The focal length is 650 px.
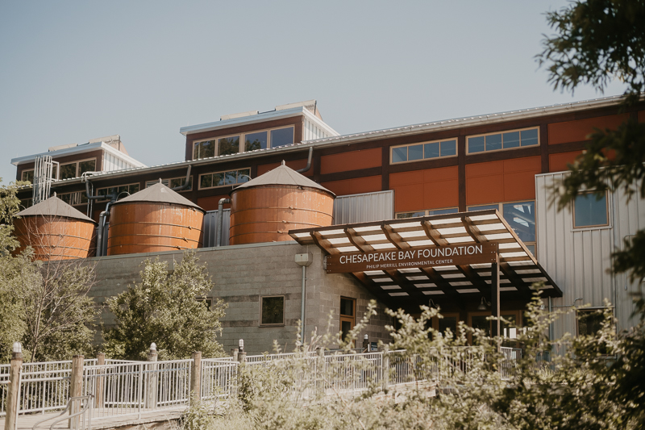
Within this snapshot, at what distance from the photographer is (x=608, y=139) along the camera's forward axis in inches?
174

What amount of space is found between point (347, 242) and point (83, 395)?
10.4 metres

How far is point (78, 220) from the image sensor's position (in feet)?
93.3

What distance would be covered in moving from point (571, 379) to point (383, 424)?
2210 mm

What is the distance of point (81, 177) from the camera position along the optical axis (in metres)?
33.0

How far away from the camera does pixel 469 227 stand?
1753 centimetres

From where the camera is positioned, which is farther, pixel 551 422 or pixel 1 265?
pixel 1 265

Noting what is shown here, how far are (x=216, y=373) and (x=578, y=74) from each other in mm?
10357

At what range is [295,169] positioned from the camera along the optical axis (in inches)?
1082

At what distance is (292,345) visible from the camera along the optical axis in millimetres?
20562

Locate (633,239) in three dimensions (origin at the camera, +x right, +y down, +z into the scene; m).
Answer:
(2.11, 0.16, 4.45)

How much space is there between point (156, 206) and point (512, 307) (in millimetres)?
13821

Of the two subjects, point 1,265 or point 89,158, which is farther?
point 89,158

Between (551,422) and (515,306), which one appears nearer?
(551,422)

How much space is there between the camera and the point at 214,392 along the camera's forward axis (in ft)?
41.7

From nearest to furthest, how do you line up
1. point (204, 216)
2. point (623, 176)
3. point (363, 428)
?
1. point (623, 176)
2. point (363, 428)
3. point (204, 216)

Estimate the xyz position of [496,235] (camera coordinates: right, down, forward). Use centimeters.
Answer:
(473, 57, 1784)

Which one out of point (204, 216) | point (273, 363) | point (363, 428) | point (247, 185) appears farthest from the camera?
point (204, 216)

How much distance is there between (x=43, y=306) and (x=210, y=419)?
1103cm

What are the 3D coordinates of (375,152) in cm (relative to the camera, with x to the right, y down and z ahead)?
(208, -244, 2578)

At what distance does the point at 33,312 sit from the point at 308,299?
8291 millimetres

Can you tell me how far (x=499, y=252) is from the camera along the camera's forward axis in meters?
18.5

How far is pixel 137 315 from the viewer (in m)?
18.1
